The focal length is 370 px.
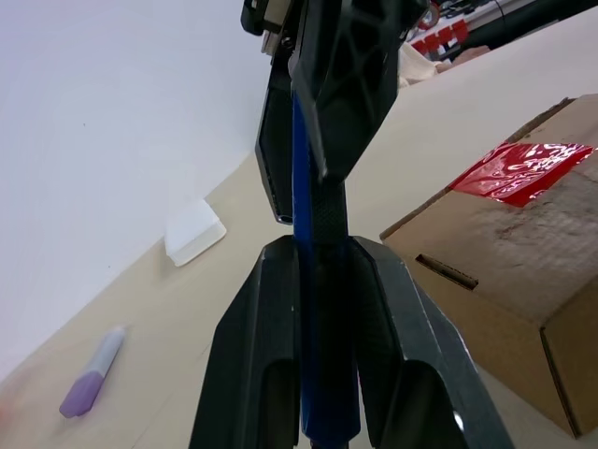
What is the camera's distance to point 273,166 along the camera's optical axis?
143mm

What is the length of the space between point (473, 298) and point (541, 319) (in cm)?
2.7

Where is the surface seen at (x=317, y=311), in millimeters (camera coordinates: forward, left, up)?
(79, -4, -18)

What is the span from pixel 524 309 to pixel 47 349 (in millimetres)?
636

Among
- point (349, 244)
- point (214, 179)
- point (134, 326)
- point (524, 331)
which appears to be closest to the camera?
point (349, 244)

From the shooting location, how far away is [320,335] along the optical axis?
79mm

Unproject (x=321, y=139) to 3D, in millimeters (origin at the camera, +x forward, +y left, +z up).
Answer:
(87, -5, 20)

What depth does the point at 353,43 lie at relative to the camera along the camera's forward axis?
0.259 ft

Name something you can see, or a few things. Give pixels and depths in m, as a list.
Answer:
- cutter (312, 186): 0.089 m

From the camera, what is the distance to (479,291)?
135 millimetres

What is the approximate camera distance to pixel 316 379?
0.080m

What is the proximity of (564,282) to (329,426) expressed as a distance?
0.096 meters

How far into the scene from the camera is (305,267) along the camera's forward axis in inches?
3.25

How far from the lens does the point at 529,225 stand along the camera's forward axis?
15.2 centimetres

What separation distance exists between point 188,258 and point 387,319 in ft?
1.612

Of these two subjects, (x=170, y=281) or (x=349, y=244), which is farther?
(x=170, y=281)

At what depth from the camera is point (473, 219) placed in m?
0.173

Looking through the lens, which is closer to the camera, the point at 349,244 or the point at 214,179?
the point at 349,244
